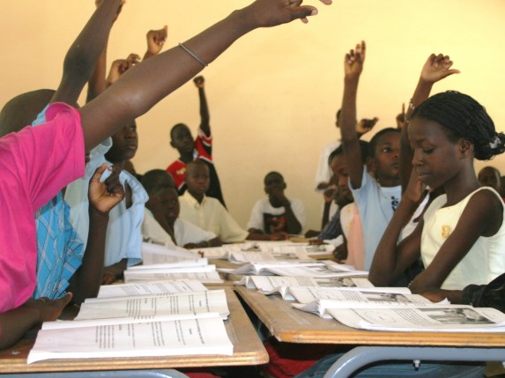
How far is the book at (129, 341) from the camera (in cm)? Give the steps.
Edge pixels: (34, 342), (228, 335)
Actual size ≈ 32.2 cm
Size in the image = √((228 − 34)² + (342 − 335)²) = 194 px
Focal length ≈ 690 px
Distance = focal length × actual size ÷ size in the image = 690 × 32.2 ÷ 194 = 114.5 cm
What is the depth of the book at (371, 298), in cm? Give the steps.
Edge pixels: (291, 304), (432, 303)
Actual size ≈ 31.9 cm
Size in the image = √((432 − 291)² + (304 − 303)²) = 141 px
Distance = focal length × actual size ÷ size in the image = 690 × 31.9 ÷ 141 = 156.1 cm
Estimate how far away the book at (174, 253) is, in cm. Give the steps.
Edge pixels: (141, 258), (206, 258)
Actual size ≈ 26.0 cm
Size in the image = 206 − 141 = 65 px
Distance = focal length × actual size ÷ size in the image = 690 × 26.0 ÷ 65 = 276.0 cm
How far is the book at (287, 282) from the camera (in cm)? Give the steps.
Edge pixels: (236, 284), (373, 286)
Actual size ≈ 36.8 cm
Size in the image = √((373 − 236)² + (286 − 284)²) = 137 px
Distance = focal length × actual size ÷ size in the image = 690 × 36.8 ÷ 137 = 185.3 cm
